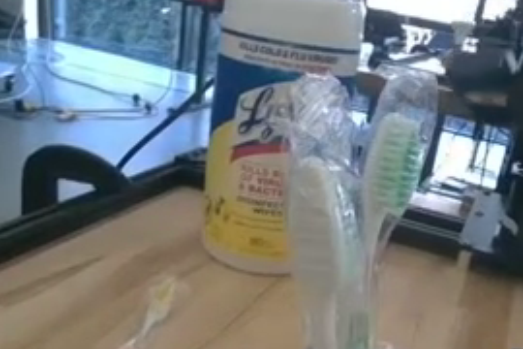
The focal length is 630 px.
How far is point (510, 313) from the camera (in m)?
0.518
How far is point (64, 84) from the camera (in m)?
4.466
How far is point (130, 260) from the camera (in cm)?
49.1
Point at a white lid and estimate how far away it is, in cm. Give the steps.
Position in the image: (283, 12)
Opposite edges: (226, 2), (361, 27)
Size in the image = √((361 - 226)² + (27 - 2)²) = 137 px
True size ≈ 9.8 cm
Distance = focal length × true size / size in the image = 630 × 9.8 / 137 = 45.1 cm
